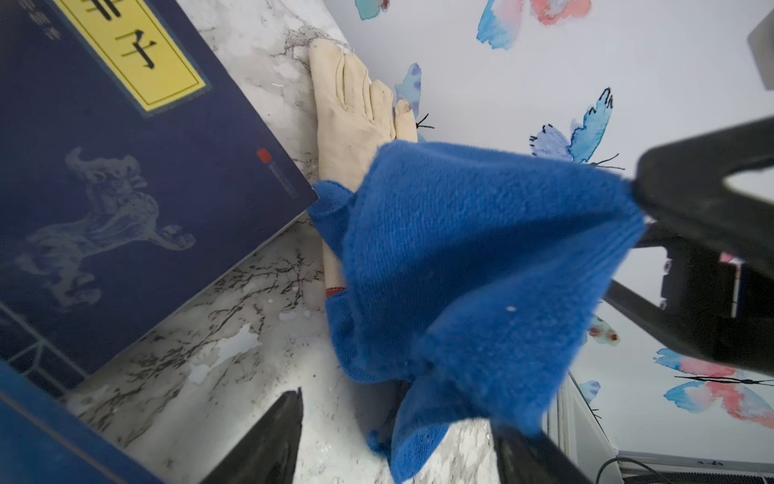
whats the distance to the yellow label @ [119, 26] from the gripper fingers
1. 10 centimeters 2. 33 centimeters 3. 18 centimeters
-> 3. 18 centimeters
whats the distance to the navy book @ [151, 180] from the gripper fingers
1. 41 centimeters 2. 13 centimeters 3. 23 centimeters
-> 2. 13 centimeters
